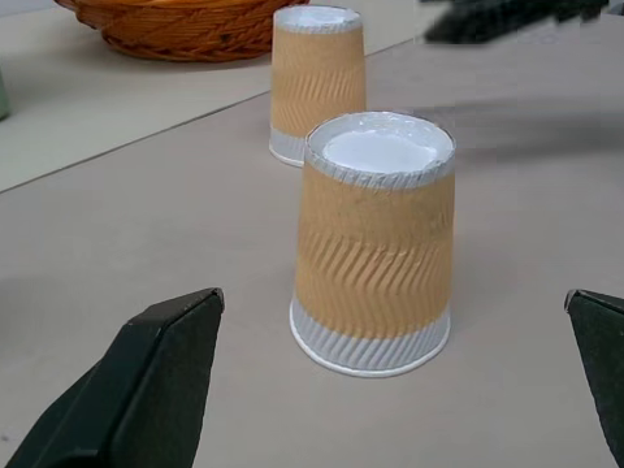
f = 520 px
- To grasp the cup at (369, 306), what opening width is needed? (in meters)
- 0.060 m
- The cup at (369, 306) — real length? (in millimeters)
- 104 mm
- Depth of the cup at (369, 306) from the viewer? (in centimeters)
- 19.4 cm
